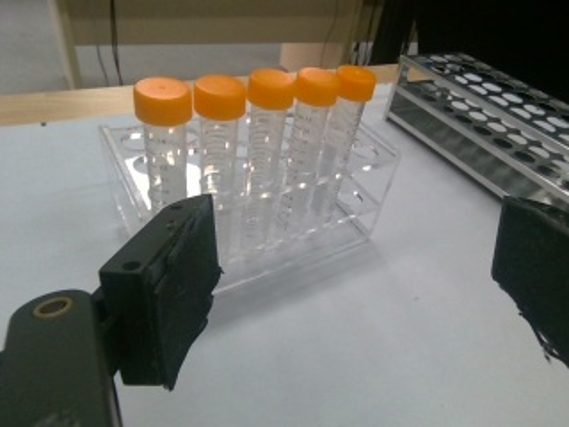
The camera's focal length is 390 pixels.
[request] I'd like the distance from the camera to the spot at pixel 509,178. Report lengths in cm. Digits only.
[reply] 32.4
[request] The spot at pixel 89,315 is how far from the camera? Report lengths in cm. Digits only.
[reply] 6.1
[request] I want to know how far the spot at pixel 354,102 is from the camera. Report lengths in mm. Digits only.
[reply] 190
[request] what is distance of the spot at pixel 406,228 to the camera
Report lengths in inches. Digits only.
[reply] 11.5
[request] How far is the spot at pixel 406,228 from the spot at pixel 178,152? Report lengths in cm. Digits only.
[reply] 19.4
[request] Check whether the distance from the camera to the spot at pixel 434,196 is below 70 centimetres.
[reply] Yep
